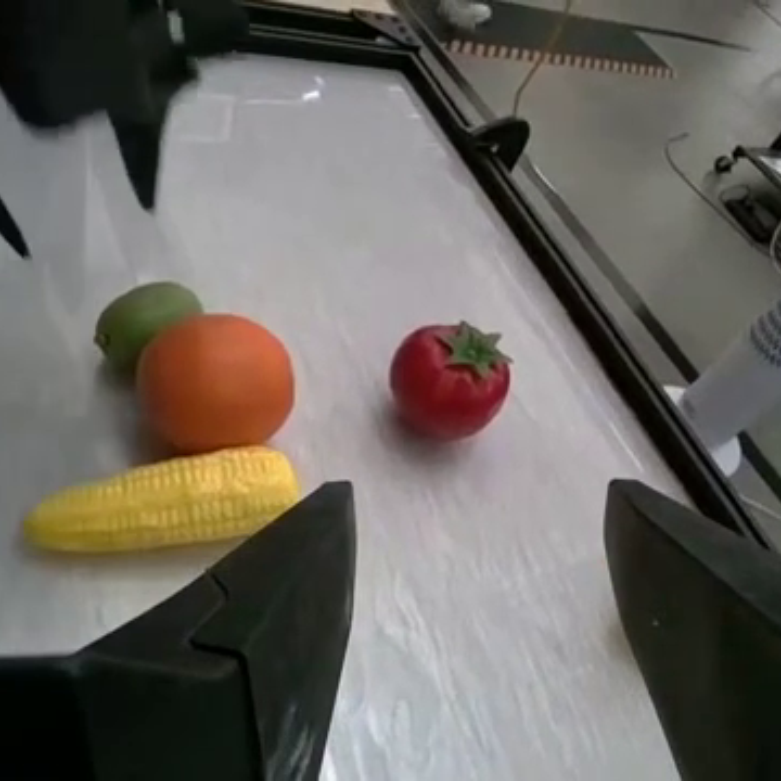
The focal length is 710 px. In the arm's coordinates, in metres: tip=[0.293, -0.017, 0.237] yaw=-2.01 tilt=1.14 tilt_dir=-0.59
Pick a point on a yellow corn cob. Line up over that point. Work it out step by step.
Yellow corn cob: pixel (200, 497)
Going straight down, the gripper lands: below the image
Error right in the image ≈ -0.049 m
Error up in the image ≈ 0.121 m
Image right, in the arm's axes = (cos(yaw), sin(yaw)) = (cos(-2.01), sin(-2.01)) = (-0.425, -0.905)
Image up, in the arm's axes = (-sin(yaw), cos(yaw)) = (0.905, -0.425)
Move = error right × image right + error up × image up = -0.049 × (-0.425, -0.905) + 0.121 × (0.905, -0.425) = (0.130, -0.007) m
New position = tip + move = (0.293, -0.017) + (0.130, -0.007) = (0.423, -0.024) m
Distance to move = √(0.130² + (-0.007)²) = 0.130 m
Lined up already (within 0.02 m)? 0.130 ≥ 0.02, so no
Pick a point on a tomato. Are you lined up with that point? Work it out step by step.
Tomato: pixel (452, 372)
Going straight down, the gripper lands: below the image
Error right in the image ≈ 0.068 m
Error up in the image ≈ 0.222 m
Image right, in the arm's axes = (cos(yaw), sin(yaw)) = (cos(-2.01), sin(-2.01)) = (-0.425, -0.905)
Image up, in the arm's axes = (-sin(yaw), cos(yaw)) = (0.905, -0.425)
Move = error right × image right + error up × image up = 0.068 × (-0.425, -0.905) + 0.222 × (0.905, -0.425) = (0.172, -0.156) m
New position = tip + move = (0.293, -0.017) + (0.172, -0.156) = (0.465, -0.173) m
Distance to move = √(0.172² + (-0.156)²) = 0.232 m
Lined up (within 0.02 m)? 0.232 ≥ 0.02, so no
